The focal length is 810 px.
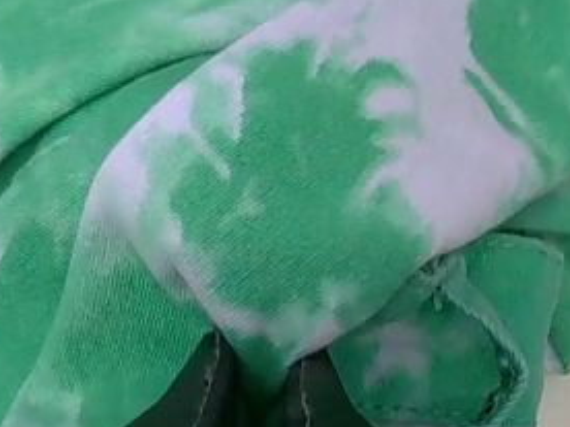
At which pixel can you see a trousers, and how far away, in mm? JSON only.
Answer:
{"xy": [259, 151], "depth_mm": 136}

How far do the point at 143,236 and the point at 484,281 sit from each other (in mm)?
67

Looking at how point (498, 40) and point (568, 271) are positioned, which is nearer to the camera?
point (498, 40)

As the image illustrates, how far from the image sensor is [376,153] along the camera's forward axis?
14.0 centimetres

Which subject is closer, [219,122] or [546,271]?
[219,122]

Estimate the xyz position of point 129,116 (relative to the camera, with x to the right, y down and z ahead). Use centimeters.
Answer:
(-2.9, -1.8, 15.3)

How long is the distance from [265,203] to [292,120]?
16 millimetres

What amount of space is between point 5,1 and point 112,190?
61 millimetres

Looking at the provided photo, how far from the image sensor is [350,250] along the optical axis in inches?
5.21

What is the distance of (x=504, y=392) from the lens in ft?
0.492

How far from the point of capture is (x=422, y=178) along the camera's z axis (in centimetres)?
14.0

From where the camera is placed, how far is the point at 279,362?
0.428ft

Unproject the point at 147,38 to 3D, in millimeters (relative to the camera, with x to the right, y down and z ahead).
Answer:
(-26, -33, 156)

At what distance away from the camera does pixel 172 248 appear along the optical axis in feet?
0.426

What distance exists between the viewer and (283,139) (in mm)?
137

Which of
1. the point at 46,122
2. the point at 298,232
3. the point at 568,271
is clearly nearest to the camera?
the point at 298,232

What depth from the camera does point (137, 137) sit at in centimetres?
13.8
